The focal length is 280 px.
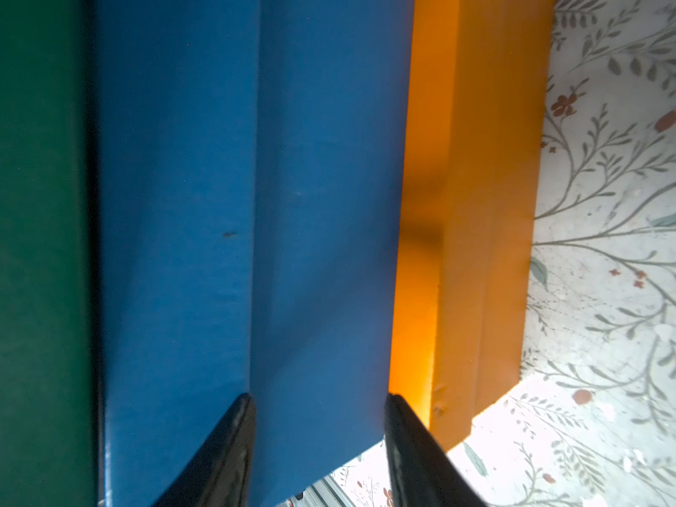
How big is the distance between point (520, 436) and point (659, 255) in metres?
0.138

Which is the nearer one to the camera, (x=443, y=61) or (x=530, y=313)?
(x=443, y=61)

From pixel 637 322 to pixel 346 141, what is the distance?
0.619ft

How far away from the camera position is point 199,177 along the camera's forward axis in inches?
2.85

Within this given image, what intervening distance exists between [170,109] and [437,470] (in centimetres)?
10.2

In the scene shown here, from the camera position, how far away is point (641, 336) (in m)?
0.168

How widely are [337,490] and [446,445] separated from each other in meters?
0.322

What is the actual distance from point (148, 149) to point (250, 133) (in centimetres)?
2.6

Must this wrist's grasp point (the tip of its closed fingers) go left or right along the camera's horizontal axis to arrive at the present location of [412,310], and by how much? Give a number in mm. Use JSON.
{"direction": "right", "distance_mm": 40}

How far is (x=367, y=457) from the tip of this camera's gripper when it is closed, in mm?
300

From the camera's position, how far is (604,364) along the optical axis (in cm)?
18.0

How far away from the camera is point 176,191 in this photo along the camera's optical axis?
7.0cm

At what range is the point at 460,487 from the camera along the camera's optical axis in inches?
2.55

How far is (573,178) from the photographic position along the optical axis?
0.188 meters

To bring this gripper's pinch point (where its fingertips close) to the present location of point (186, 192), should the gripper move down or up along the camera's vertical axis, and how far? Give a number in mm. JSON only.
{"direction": "up", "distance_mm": 64}

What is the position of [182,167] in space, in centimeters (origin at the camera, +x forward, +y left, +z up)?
(7.0, 4.0, 2.0)

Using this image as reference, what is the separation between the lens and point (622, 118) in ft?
0.560

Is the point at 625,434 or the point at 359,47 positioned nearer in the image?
the point at 359,47

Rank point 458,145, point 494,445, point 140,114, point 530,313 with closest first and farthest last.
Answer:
point 140,114
point 458,145
point 530,313
point 494,445

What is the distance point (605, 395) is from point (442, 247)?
147 millimetres

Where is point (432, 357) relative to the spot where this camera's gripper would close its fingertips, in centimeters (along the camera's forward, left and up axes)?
(3.8, -4.8, 0.5)

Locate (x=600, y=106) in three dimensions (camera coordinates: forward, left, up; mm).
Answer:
(177, -155, 82)

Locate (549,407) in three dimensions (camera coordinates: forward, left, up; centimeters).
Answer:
(20.1, -14.1, -9.6)

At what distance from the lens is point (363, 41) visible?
0.110 m

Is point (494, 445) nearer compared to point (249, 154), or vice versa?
point (249, 154)

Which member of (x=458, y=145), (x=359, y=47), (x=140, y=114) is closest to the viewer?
(x=140, y=114)

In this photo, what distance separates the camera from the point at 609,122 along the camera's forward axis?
0.572 feet
